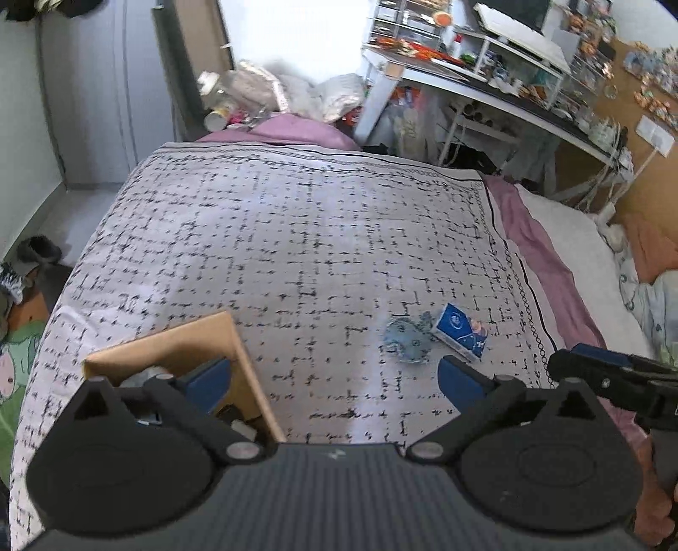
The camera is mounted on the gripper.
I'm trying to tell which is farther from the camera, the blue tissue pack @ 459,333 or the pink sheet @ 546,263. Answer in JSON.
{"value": "pink sheet"}
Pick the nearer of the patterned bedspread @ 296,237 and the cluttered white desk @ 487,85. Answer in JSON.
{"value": "patterned bedspread"}
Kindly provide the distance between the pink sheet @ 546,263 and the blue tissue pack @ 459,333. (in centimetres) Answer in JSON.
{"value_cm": 32.7}
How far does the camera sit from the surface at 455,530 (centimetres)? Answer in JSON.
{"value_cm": 3.7}
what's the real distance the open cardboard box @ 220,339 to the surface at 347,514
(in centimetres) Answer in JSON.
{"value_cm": 26.4}
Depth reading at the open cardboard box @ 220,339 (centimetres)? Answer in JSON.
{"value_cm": 28.1}
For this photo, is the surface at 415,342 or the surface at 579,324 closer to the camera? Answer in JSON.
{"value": "surface at 415,342"}
